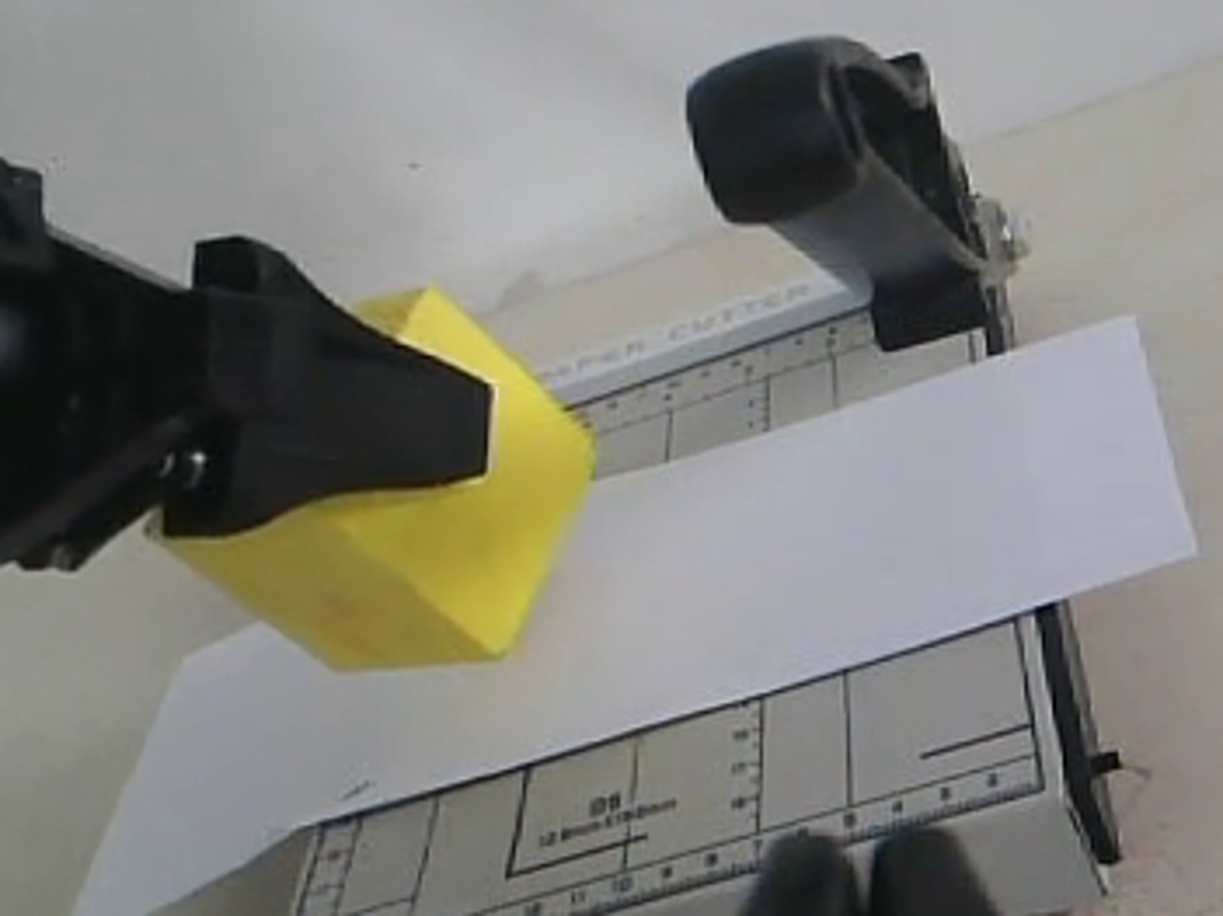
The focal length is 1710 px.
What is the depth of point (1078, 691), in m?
0.353
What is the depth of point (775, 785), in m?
0.357
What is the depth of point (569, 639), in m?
0.423
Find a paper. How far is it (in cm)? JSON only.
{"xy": [994, 489], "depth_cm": 40.7}
